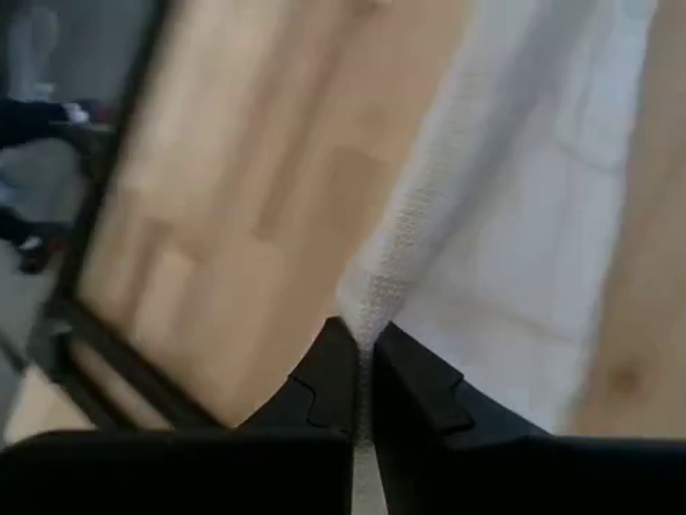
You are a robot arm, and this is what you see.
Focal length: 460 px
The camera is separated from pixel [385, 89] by 307 millimeters.
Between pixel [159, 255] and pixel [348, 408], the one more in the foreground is pixel [348, 408].
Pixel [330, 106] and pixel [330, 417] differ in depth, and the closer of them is pixel [330, 417].
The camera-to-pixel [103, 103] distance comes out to 449 millimeters.
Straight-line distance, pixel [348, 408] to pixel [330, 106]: 288 millimeters.
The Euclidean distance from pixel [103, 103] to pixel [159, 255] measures 185 millimeters.
